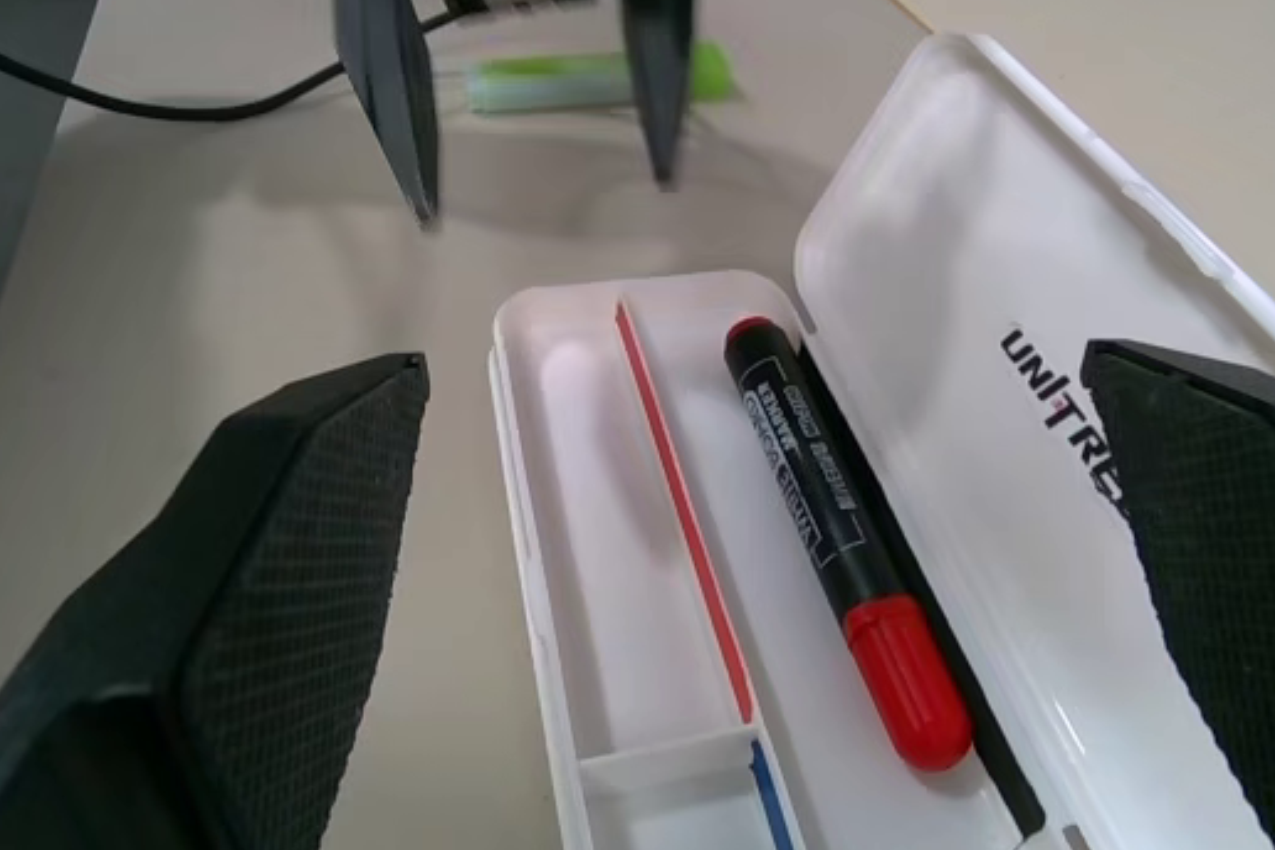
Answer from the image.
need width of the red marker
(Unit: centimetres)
1.6
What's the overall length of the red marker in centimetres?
12.4
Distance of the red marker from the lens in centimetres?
22.0
